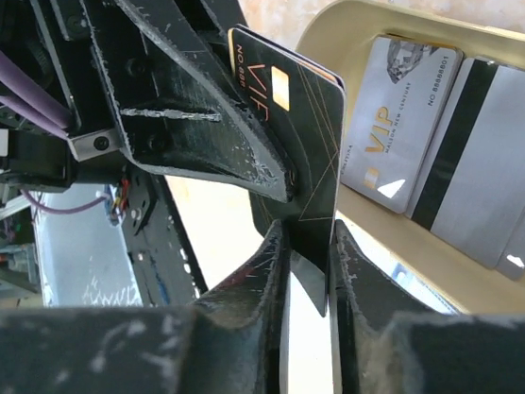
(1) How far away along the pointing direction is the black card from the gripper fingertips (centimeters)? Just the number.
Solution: 1.1
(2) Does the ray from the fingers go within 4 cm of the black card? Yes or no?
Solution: No
